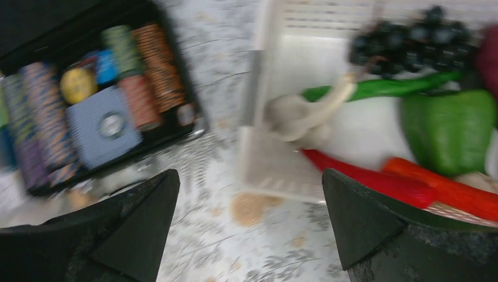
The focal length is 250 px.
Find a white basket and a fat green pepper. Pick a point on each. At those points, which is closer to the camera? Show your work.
White basket: at (306, 27), depth: about 31.4 cm
Fat green pepper: at (448, 120), depth: about 23.8 cm
Comparison: 23.8 < 31.4
Closer to the camera: fat green pepper
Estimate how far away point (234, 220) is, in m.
0.34
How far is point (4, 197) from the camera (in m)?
0.42
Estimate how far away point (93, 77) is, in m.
0.38
